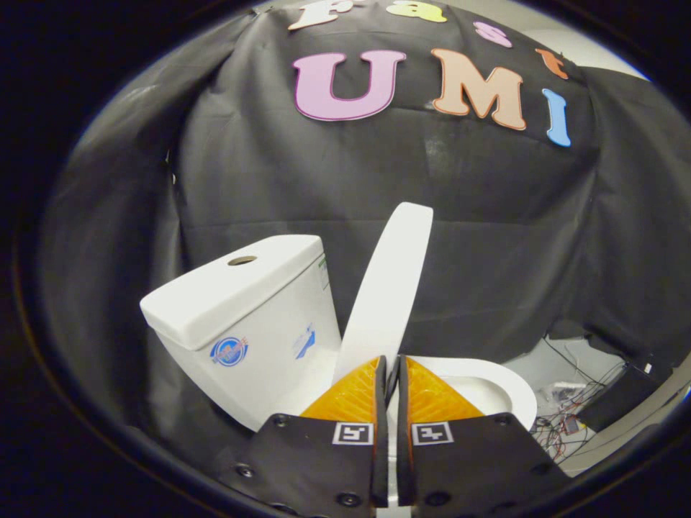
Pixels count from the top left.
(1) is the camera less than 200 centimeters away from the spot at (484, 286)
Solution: yes
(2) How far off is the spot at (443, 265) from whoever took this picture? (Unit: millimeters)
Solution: ~674 millimeters
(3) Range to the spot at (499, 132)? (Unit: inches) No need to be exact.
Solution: ~20 inches
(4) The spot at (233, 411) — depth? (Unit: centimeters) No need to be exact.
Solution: ~21 centimeters
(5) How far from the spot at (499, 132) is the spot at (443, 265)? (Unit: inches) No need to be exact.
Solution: ~20 inches
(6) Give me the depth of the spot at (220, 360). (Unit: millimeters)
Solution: ~207 millimeters
